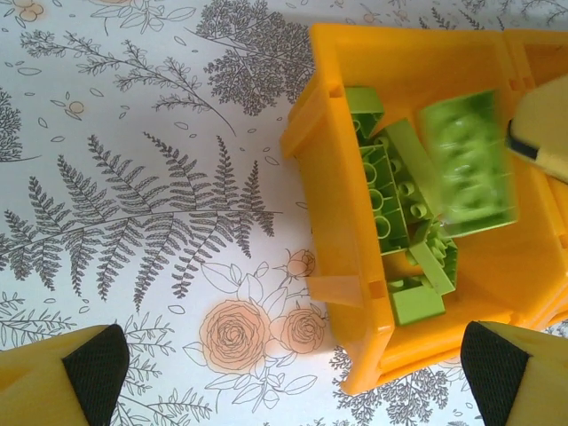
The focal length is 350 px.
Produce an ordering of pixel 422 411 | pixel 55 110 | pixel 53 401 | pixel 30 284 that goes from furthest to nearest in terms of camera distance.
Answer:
1. pixel 422 411
2. pixel 55 110
3. pixel 30 284
4. pixel 53 401

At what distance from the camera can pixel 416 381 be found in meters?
0.223

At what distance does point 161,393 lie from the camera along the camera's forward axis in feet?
0.597

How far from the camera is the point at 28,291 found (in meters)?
0.175

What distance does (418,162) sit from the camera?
0.705 feet

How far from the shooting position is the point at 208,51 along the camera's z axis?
230mm

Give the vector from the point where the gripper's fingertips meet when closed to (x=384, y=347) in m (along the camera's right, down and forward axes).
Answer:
(0.041, 0.024, 0.057)

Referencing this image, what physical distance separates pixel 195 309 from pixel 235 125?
0.382 feet

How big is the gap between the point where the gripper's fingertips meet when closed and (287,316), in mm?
118

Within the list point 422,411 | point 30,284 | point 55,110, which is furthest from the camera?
point 422,411

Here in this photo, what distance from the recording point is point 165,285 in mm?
193

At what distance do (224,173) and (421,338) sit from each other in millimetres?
147

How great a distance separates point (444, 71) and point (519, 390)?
0.615ft

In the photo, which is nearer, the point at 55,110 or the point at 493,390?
the point at 493,390

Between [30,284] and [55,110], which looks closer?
[30,284]

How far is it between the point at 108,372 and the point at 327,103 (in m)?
0.129

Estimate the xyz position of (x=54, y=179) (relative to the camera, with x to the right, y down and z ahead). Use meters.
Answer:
(-0.128, -0.019, 0.189)

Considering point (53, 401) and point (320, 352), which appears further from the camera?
point (320, 352)

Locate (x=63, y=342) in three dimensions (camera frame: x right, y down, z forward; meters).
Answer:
(-0.052, 0.030, 0.080)

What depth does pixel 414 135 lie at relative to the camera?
0.713ft

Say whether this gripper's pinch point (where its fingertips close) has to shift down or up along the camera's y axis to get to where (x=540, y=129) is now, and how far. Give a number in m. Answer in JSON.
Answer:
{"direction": "up", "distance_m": 0.063}

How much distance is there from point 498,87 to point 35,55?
0.874 ft

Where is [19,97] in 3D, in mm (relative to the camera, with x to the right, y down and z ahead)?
(-151, -65, 192)

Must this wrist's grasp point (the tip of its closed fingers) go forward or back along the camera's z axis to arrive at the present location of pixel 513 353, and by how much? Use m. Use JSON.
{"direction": "back", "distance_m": 0.020}

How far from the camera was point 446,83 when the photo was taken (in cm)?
21.9

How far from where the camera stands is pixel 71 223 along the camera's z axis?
187mm

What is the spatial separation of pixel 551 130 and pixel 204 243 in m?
0.170
